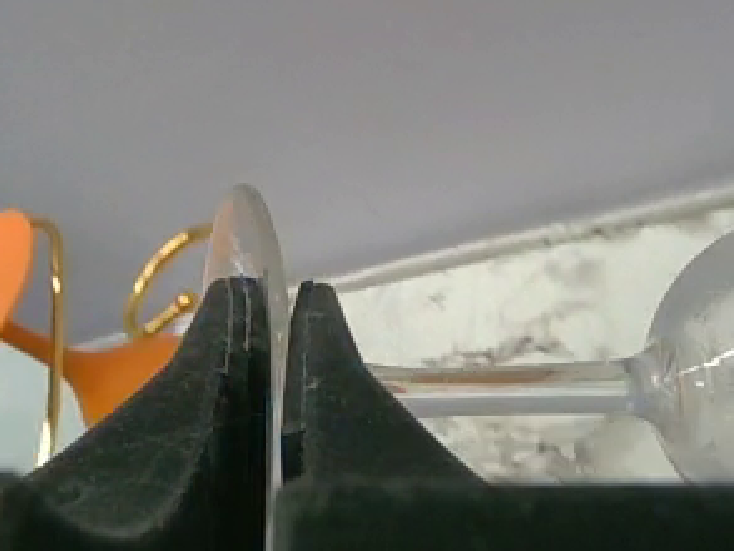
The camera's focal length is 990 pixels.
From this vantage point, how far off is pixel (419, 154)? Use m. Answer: 0.634 metres.
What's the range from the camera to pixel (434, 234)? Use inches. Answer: 28.2 inches.
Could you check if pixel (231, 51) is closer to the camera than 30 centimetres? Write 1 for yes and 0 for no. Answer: 0
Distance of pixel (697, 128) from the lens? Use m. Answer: 0.578 metres.
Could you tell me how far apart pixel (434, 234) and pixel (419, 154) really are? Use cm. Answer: 9.6 centimetres.
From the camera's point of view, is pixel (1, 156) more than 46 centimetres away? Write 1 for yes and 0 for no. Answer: 1
